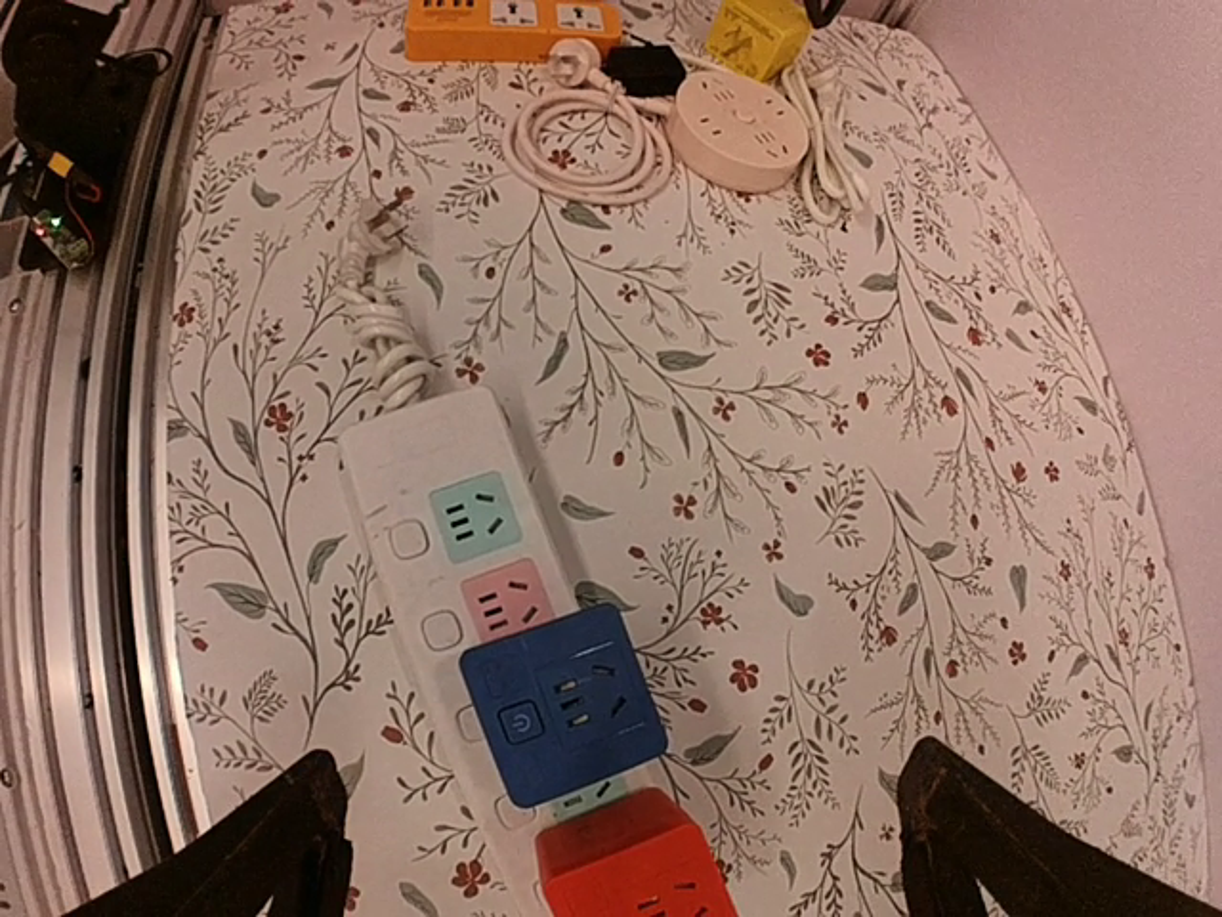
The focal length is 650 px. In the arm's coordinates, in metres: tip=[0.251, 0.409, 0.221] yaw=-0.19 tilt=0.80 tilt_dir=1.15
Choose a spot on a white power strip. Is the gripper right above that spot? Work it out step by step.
White power strip: at (434, 482)
Going straight down, the gripper lands at: (542, 732)
Offset right in the image ≈ -0.042 m
Offset up in the image ≈ 0.103 m
Image right, in the arm's axes = (cos(yaw), sin(yaw)) = (cos(-0.19), sin(-0.19)) = (0.982, -0.189)
Image up, in the arm's axes = (-sin(yaw), cos(yaw)) = (0.189, 0.982)
Move = offset right × image right + offset up × image up = -0.042 × (0.982, -0.189) + 0.103 × (0.189, 0.982) = (-0.022, 0.109) m
New position = tip + move = (0.251, 0.409) + (-0.022, 0.109) = (0.229, 0.518) m
Distance to move = √((-0.022)² + 0.109²) = 0.111 m
Lined up (within 0.02 m)? 0.111 ≥ 0.02, so no
